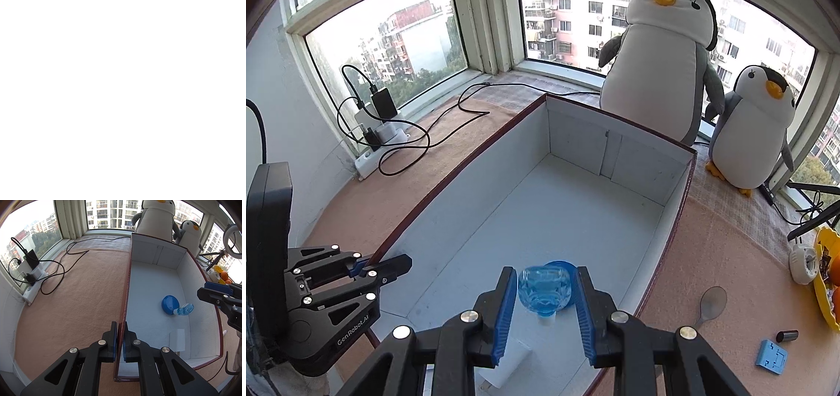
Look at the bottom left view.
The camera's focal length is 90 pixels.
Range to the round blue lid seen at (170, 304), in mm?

198 millimeters

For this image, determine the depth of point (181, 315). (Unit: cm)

20.2 centimeters

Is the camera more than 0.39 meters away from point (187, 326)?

no

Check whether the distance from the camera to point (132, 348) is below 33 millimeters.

no

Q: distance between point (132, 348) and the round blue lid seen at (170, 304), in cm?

16.8 centimeters

